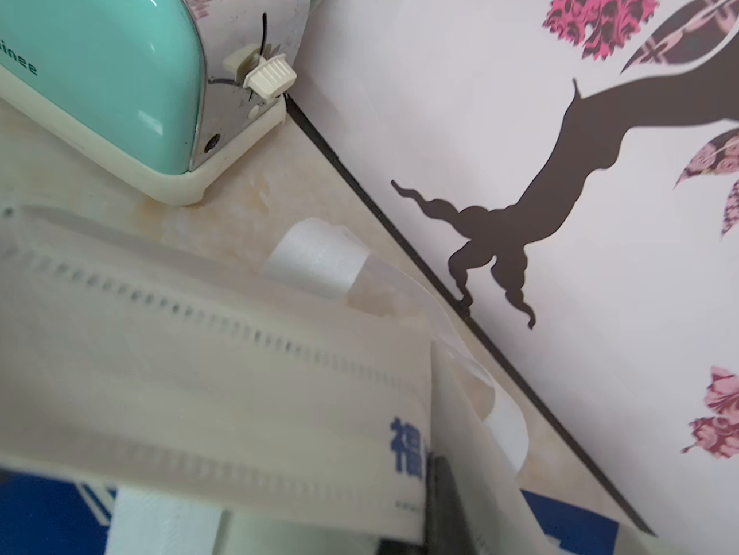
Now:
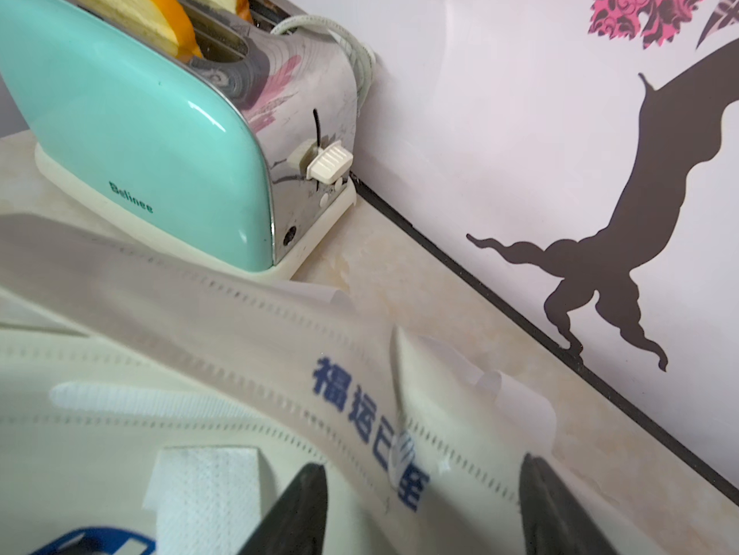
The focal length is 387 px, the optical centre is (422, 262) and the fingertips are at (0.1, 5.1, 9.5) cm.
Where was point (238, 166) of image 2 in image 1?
[169, 53]
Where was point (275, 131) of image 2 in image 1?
[218, 27]
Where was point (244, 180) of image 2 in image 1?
[175, 71]
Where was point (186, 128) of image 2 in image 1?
out of view
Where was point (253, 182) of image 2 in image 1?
[185, 77]
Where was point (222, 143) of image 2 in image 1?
[153, 20]
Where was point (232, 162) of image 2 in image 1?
[162, 45]
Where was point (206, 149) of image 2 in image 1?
[130, 22]
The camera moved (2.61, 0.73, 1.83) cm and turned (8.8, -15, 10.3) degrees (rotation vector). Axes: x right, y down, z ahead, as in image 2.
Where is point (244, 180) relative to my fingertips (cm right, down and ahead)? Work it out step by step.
Same point in image 1: (175, 71)
Lens distortion: small
Corrected for the turn = (175, 71) rotated by (-8.8, 15, -10.3) degrees = (288, 188)
Shift in x = 288 - 244 = 44 px
Pixels from centre = 288 - 422 = -134 px
Depth = (focal length * move right - pixels from centre * move ahead) / shift = (387 * 2.61 - (-134) * 1.83) / 44 = (1010.07 - (-245.22)) / 44 = 1255.29 / 44 = 28.5 cm
Right of the camera: about -13.1 cm
Down from the camera: about -5.6 cm
Offset = (right, down, depth) - fingertips = (-13.1, -5.6, 28.5) - (0.1, 5.1, 9.5) = (-13.2, -10.7, 19.0) cm
Between the fingers? no
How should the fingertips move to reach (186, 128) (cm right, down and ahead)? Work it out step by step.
Same point in image 1: out of view, so can't triangulate
Estimated depth: about 26.3 cm
Right of the camera: about -16.1 cm
Down from the camera: about -8.5 cm
Offset = (right, down, depth) - fingertips = (-16.1, -8.5, 26.3) - (0.1, 5.1, 9.5) = (-16.2, -13.6, 16.8) cm
Between the fingers? no
